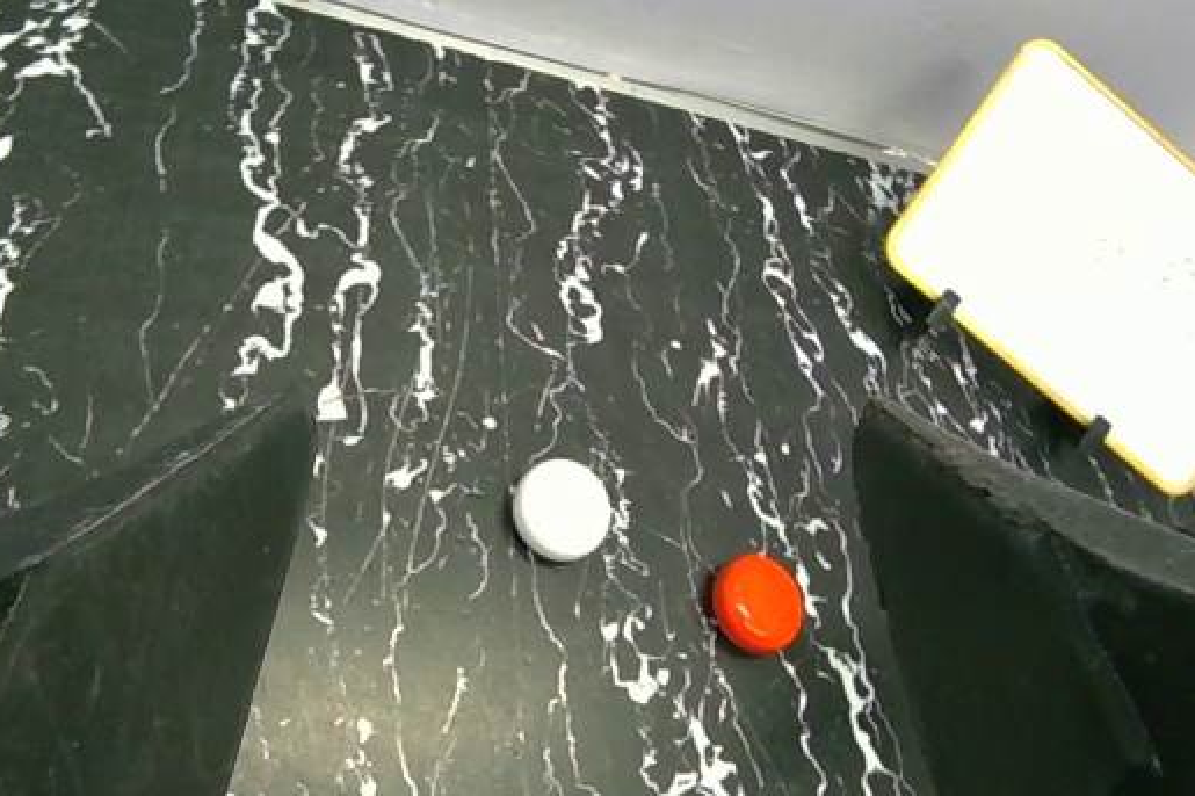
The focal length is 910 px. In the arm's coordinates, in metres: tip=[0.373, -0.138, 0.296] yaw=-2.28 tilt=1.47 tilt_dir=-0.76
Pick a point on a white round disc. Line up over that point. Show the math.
White round disc: at (562, 504)
Going straight down, the gripper lands at: (256, 699)
Offset right in the image ≈ 0.121 m
Offset up in the image ≈ 0.094 m
Image right, in the arm's axes = (cos(yaw), sin(yaw)) = (cos(-2.28), sin(-2.28)) = (-0.651, -0.759)
Image up, in the arm's axes = (-sin(yaw), cos(yaw)) = (0.759, -0.651)
Move = offset right · image right + offset up · image up = 0.121 · (-0.651, -0.759) + 0.094 · (0.759, -0.651) = (-0.007, -0.153) m
Goal = tip + move = (0.373, -0.138) + (-0.007, -0.153) = (0.366, -0.291) m
Distance to move = √((-0.007)² + (-0.153)²) = 0.153 m
Lined up before the move (within 0.02 m)? 0.153 ≥ 0.02, so no
